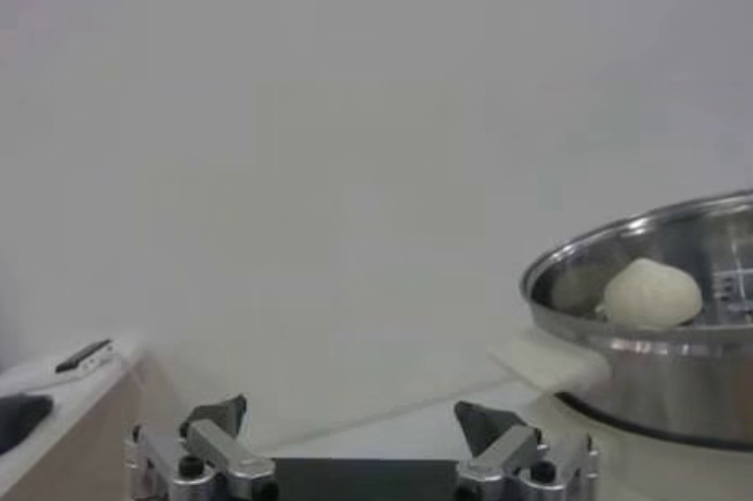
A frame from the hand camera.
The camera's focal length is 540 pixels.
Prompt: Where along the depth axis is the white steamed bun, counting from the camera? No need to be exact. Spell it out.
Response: Four hundred thirty-six millimetres

